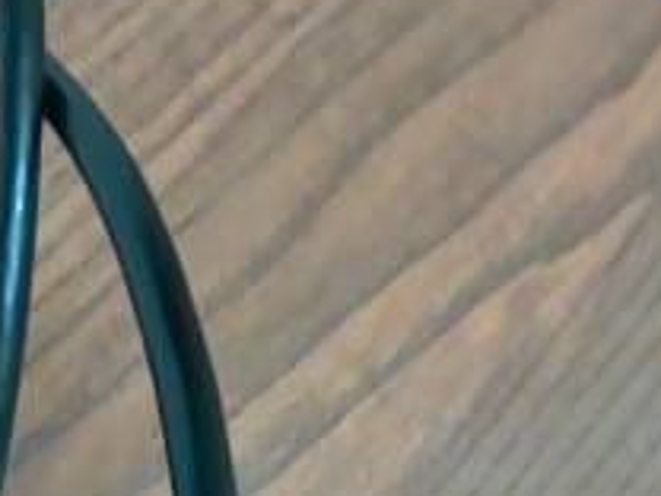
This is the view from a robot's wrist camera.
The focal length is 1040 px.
### Compute the depth difference, the point at 532,189 minus the point at 36,427. Report lengths in mm.
About 49 millimeters

### What's the depth of the point at 417,453 in this frame, in mm?
About 205 millimeters

### What's the camera's distance to the point at 510,103, in mm?
About 241 millimeters

### The point at 614,475: less than 300 millimeters from camera?
Yes

